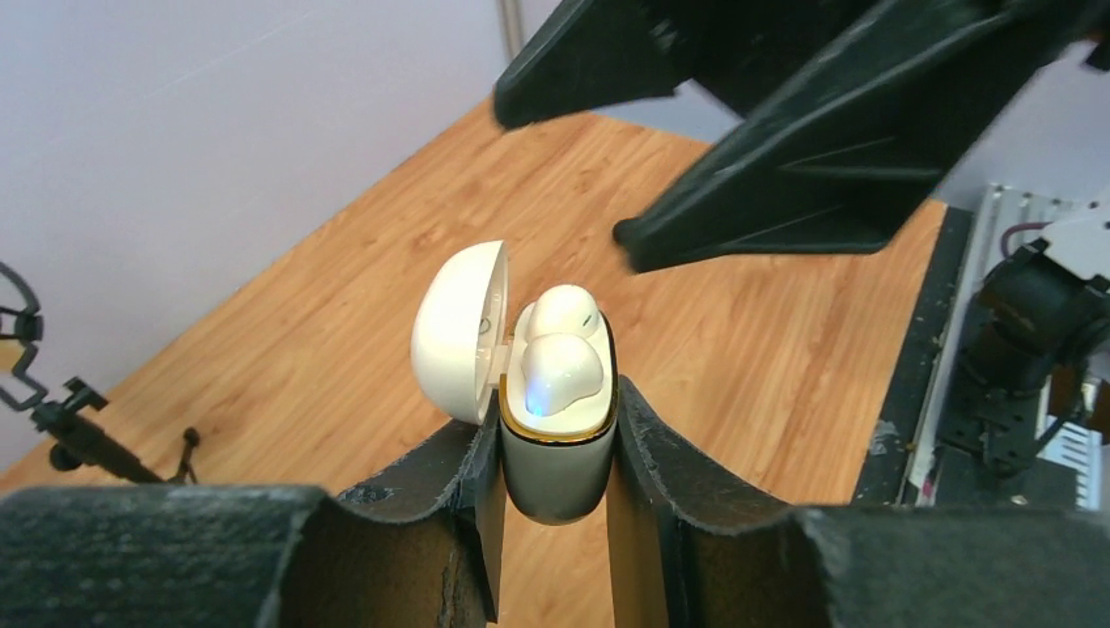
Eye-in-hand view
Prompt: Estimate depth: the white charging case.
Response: 10 centimetres

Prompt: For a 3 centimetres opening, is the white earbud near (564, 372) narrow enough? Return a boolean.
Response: true

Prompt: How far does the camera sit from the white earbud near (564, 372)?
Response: 10 centimetres

